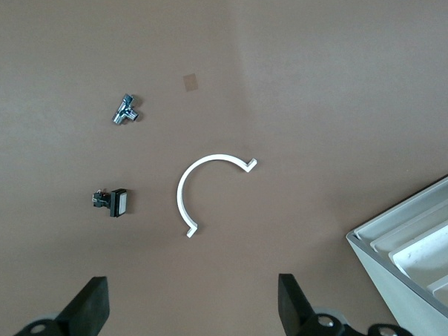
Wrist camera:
Q: Looking at this frame, should the TCP go left to align with the white strip at pixel column 248, row 167? (Y/N)
A: N
Q: Is the white strip at pixel column 248, row 167 beyond where the jaws end up after a 100 cm advance along their pointing direction? (Y/N)
A: N
Q: Would the jaws have to travel up or down in the wrist-cam image to be aimed directly at the white strip at pixel column 248, row 167?
A: Up, in its own frame.
